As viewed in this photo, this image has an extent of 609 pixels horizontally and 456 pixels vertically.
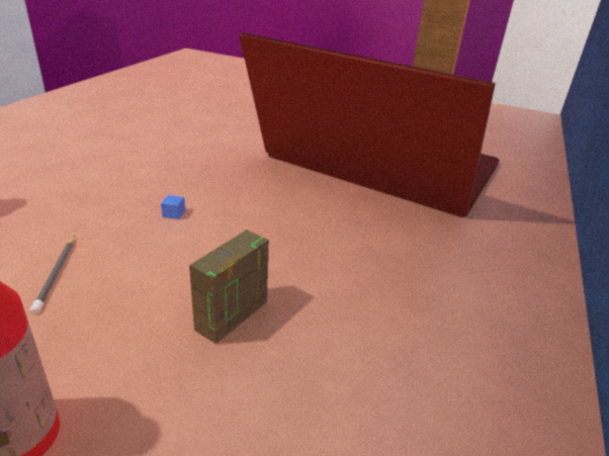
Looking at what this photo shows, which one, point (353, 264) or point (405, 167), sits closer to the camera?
point (353, 264)

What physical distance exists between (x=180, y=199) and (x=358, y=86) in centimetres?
27.2

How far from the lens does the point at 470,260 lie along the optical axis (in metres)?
0.603

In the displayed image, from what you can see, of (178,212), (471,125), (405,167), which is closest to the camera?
(471,125)

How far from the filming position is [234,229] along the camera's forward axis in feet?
2.065

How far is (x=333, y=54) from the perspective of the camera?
0.602m

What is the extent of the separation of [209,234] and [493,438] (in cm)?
38.8

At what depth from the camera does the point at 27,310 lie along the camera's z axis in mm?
483

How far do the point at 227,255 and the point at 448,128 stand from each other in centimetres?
32.3

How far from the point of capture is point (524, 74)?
2178mm

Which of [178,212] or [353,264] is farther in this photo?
[178,212]

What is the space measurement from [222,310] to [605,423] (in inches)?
13.41

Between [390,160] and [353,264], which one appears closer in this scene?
[353,264]

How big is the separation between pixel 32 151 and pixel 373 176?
543mm

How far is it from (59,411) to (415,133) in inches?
19.34

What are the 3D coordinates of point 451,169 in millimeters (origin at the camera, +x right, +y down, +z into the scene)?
(193, -77, 637)

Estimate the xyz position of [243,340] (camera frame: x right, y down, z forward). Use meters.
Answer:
(-0.059, 0.108, 0.467)

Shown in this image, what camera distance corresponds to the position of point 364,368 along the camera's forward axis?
447 millimetres

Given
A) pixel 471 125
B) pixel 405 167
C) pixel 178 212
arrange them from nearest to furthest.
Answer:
pixel 471 125
pixel 178 212
pixel 405 167

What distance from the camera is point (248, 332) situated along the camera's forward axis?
476 mm

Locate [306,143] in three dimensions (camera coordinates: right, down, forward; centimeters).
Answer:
(0.2, -13.1, 74.8)

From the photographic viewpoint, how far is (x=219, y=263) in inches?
17.08

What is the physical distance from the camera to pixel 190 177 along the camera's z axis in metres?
0.742
